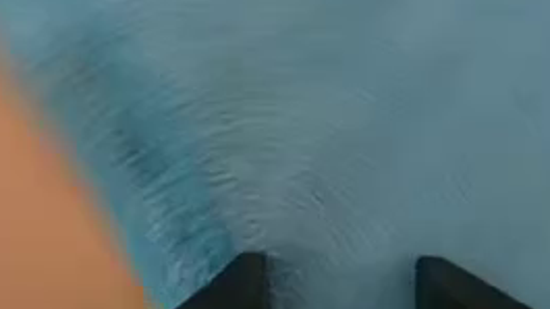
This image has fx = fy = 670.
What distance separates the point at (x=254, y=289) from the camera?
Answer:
~0.092 m
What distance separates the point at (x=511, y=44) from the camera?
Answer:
~0.115 m
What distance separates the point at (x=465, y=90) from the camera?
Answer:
~0.113 m
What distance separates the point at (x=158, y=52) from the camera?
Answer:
~0.109 m
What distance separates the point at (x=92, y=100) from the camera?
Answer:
~0.107 m
